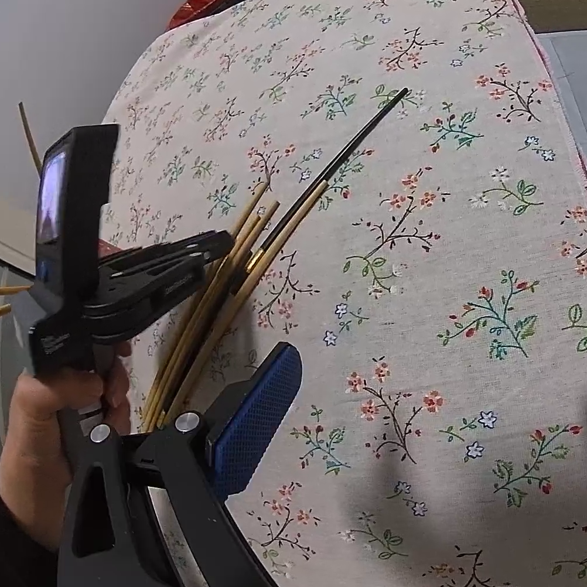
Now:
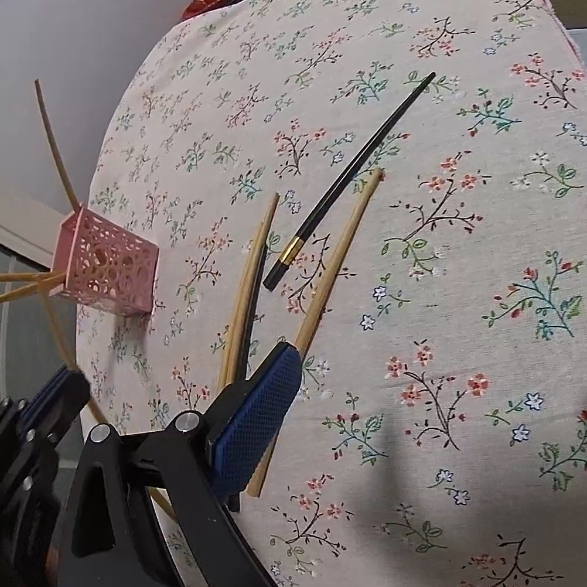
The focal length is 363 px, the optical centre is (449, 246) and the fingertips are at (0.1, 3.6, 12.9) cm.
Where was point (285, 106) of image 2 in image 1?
[259, 121]
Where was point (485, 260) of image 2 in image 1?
[442, 279]
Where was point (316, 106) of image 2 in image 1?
[287, 122]
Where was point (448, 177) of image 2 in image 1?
[408, 194]
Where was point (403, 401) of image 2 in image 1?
[363, 415]
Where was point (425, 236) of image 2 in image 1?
[384, 254]
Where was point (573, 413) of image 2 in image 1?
[526, 432]
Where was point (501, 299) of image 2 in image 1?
[456, 318]
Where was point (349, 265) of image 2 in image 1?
[313, 282]
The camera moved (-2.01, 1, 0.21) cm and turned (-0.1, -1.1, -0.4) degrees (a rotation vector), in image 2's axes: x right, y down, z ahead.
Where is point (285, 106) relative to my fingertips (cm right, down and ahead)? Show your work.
Same point in image 1: (259, 121)
Lens distortion: too large to triangulate
Estimated depth ≈ 28.2 cm
Right of the camera ≈ -14.6 cm
Down from the camera ≈ -12.5 cm
Offset = (right, down, depth) - fingertips = (-14.6, -12.5, 28.2) - (0.1, 3.6, 12.9) = (-14.7, -16.1, 15.3) cm
Between the fingers? no
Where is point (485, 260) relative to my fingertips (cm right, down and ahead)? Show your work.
Same point in image 1: (442, 279)
Lens distortion: small
Without the rotation = (442, 279) rotated by (0.1, 1.1, 0.4) degrees = (449, 278)
Disparity in x = 449 - 485 = -36 px
Pixels from centre = 449 - 449 = 0 px
Depth = (focal length · move right - pixels from centre · move ahead) / disparity = (363 · (-2.01) - 0 · 0.21) / (-36) = (-729.63 - 0) / (-36) = -729.63 / (-36) = 20.3 cm
Right of the camera = (x - centre x) · depth / focal length = (485 - 449) · 20.3 / 363 = 2.0 cm
Down from the camera = (y - centre y) · depth / focal length = (260 - 246) · 20.3 / 363 = 0.8 cm
Offset = (right, down, depth) - fingertips = (2.0, 0.8, 20.3) - (0.1, 3.6, 12.9) = (1.9, -2.8, 7.4) cm
Between the fingers? no
